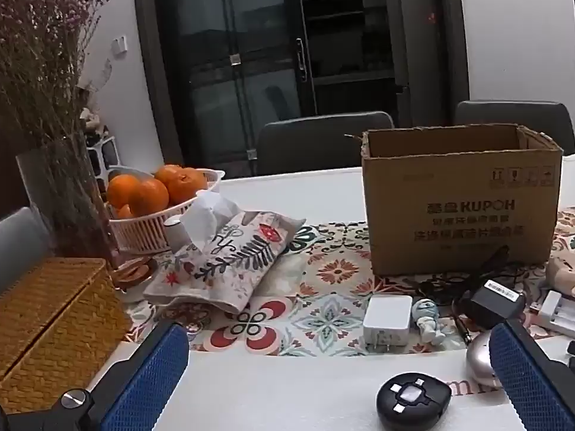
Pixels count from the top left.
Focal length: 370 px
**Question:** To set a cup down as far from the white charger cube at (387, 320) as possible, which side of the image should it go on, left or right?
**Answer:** Left

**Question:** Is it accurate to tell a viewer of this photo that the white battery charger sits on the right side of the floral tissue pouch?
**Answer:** Yes

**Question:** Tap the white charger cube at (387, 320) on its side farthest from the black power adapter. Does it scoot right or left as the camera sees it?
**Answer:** Right

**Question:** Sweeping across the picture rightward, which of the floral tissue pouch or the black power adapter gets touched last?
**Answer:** The black power adapter

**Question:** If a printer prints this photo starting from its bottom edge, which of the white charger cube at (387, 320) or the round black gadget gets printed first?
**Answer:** The round black gadget

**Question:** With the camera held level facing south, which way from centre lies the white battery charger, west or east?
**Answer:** West

